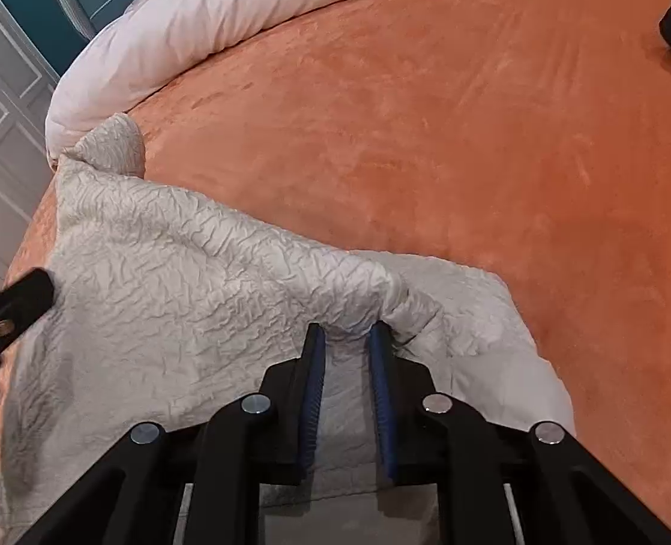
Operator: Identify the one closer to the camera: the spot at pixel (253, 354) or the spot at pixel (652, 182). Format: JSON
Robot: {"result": "spot at pixel (253, 354)"}
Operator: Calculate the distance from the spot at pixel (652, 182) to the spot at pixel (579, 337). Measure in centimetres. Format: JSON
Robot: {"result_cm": 12.9}
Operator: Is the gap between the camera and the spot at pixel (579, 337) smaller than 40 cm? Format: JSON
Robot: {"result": true}
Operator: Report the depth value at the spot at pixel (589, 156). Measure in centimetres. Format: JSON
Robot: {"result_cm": 21.3}
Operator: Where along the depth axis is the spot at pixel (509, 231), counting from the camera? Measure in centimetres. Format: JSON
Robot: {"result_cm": 21.5}
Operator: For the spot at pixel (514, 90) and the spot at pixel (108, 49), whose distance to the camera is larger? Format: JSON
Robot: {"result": "spot at pixel (108, 49)"}
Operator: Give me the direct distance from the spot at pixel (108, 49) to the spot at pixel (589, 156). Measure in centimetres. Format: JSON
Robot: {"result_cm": 101.1}
